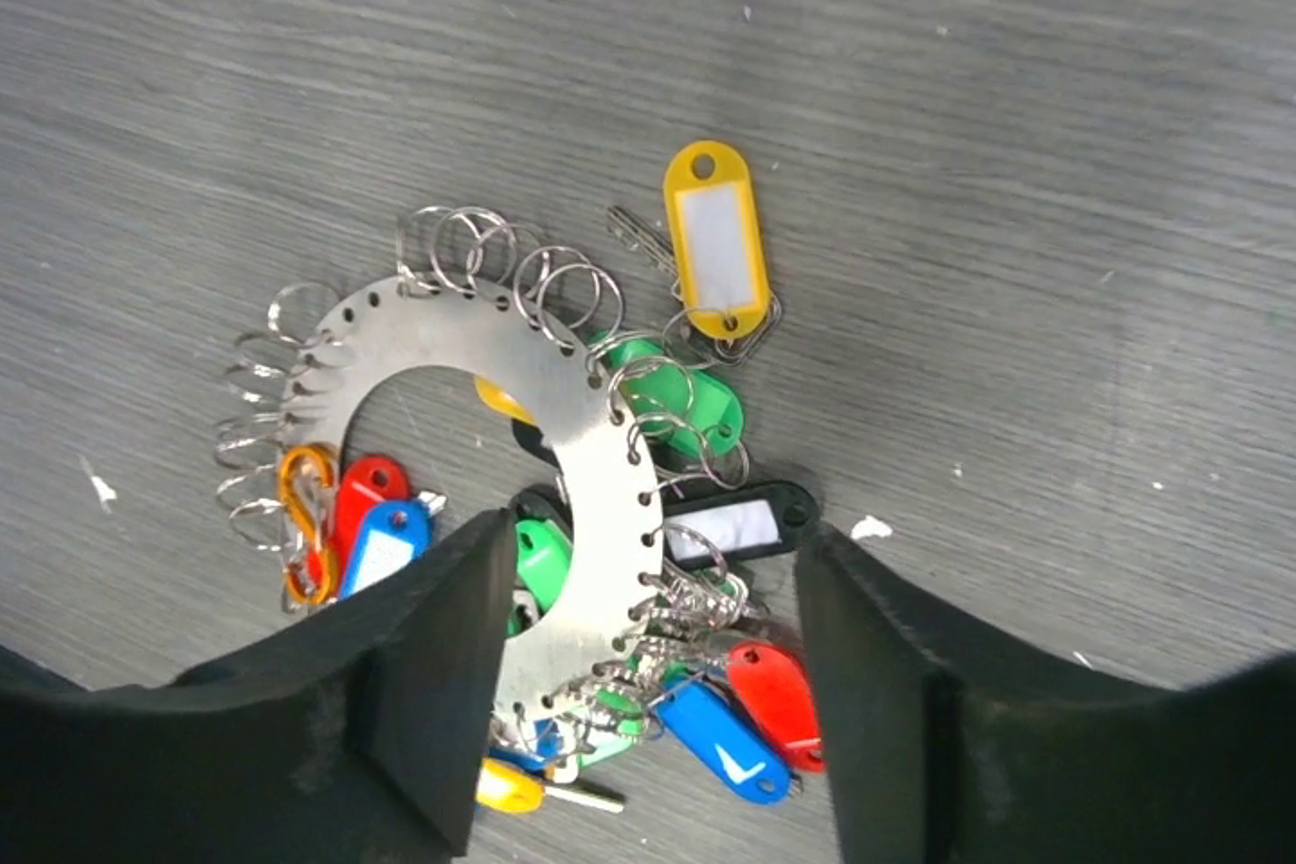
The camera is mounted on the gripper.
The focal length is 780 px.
How big is the yellow key tag at 711,202 along its longest side?
49 mm
Ignore everything else; how wide is the yellow key tag at 711,202?
21 mm
how far between the yellow key tag at 711,202 and the green tag at 540,539
107 mm
closer to camera: the yellow key tag at 711,202 or the green tag at 540,539?
The yellow key tag
